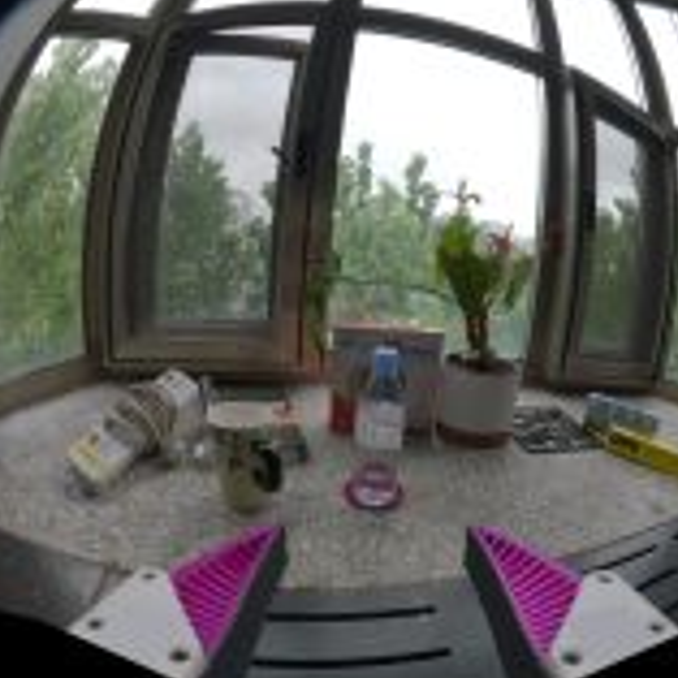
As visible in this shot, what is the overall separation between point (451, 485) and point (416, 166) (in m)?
0.84

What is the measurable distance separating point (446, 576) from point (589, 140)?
1.21 metres

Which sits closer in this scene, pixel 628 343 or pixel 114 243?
pixel 114 243

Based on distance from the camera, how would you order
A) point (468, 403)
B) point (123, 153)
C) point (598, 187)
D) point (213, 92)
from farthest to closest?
point (598, 187) > point (213, 92) > point (123, 153) > point (468, 403)

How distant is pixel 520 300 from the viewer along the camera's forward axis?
107.6 cm

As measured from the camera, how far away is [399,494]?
51.5 cm

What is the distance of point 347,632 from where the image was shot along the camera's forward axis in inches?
10.89

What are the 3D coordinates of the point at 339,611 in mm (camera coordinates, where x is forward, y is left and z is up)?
(305, 7, -267)

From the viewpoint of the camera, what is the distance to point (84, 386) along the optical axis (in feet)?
2.93

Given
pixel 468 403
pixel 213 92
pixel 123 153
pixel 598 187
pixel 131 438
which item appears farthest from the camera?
pixel 598 187

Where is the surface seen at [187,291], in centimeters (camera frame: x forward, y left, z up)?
(98.6, 41.9, 14.0)

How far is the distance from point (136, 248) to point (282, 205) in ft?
1.38

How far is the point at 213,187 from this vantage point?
0.93 m

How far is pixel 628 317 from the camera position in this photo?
108.0cm

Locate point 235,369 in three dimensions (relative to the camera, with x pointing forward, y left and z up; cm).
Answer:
(94.8, 26.8, -7.2)

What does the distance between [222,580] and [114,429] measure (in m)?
0.54

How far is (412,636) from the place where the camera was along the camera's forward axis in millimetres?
269

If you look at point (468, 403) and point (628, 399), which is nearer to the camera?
point (468, 403)

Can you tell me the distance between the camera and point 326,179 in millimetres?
865

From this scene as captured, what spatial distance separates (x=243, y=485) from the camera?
0.45 metres

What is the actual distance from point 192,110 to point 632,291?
1.56 m

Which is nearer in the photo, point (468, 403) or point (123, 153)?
point (468, 403)

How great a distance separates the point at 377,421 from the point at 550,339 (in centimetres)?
84.8
